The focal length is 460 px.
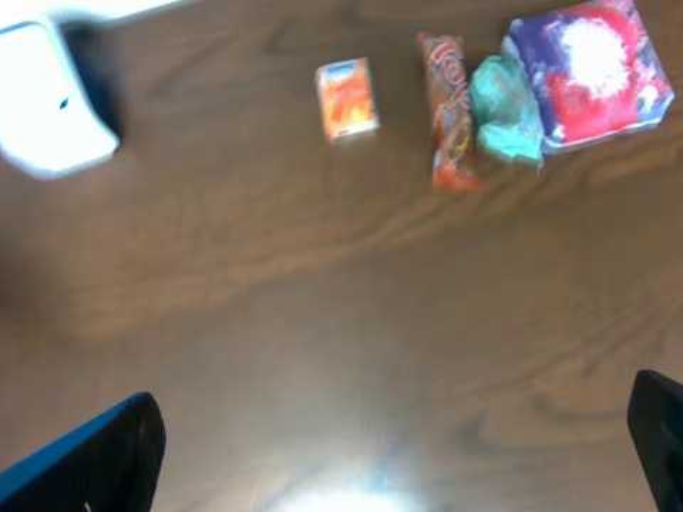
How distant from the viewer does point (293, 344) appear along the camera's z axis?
0.461 m

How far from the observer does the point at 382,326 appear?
453 mm

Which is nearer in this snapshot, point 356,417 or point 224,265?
point 356,417

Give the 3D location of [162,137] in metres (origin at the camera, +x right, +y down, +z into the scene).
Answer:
(-0.194, -0.130, 0.523)

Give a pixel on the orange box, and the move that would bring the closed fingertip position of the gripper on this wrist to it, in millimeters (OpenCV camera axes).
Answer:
(346, 98), offset (-2, -196, 381)

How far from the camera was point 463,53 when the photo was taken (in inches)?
19.54

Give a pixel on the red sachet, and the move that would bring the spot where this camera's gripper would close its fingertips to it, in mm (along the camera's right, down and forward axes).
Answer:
[447, 115], offset (101, -179, 372)

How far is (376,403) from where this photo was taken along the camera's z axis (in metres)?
0.440

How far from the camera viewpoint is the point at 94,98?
54.2 cm

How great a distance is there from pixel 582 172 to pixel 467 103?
140 mm

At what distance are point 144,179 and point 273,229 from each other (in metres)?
0.155

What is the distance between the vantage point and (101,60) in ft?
1.809

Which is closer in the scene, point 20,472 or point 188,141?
point 20,472

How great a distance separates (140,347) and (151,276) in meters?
0.072

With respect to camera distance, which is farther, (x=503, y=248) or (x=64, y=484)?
(x=503, y=248)

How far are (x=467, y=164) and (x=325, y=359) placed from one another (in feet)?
0.788

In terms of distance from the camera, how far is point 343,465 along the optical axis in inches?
17.05

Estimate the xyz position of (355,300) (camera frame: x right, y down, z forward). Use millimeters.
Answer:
(14, 45, 461)

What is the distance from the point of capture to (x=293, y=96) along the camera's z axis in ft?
1.683
